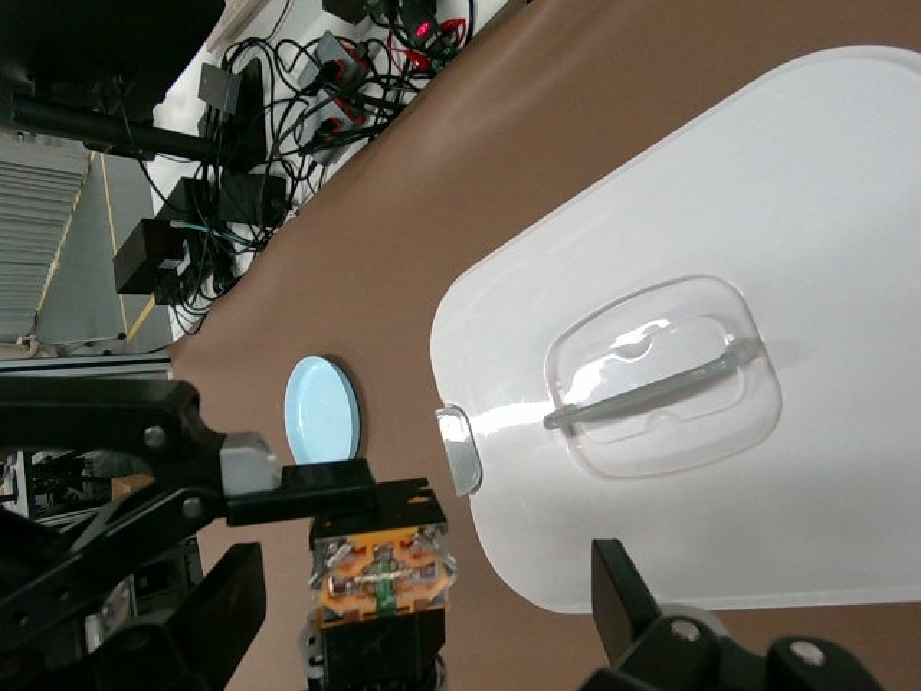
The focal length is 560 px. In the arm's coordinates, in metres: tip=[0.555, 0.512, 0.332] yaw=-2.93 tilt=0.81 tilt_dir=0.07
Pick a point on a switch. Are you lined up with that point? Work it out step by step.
Switch: at (382, 576)
Where the gripper would land if lowered straight down: (688, 455)
Offset right in the image: about -0.023 m
Offset up in the image: about -0.015 m
Image right, in the arm's axes = (cos(yaw), sin(yaw)) = (cos(-2.93), sin(-2.93)) = (-0.978, -0.210)
Image up, in the arm's axes = (-sin(yaw), cos(yaw)) = (0.210, -0.978)
Move = offset right * image right + offset up * image up = -0.023 * (-0.978, -0.210) + (-0.015) * (0.210, -0.978) = (0.019, 0.019) m
Goal = tip + move = (0.555, 0.512) + (0.019, 0.019) = (0.574, 0.531) m
Length of the move = sqrt(0.019^2 + 0.019^2) = 0.027 m
Lined up (within 0.02 m)? 0.027 >= 0.02, so no
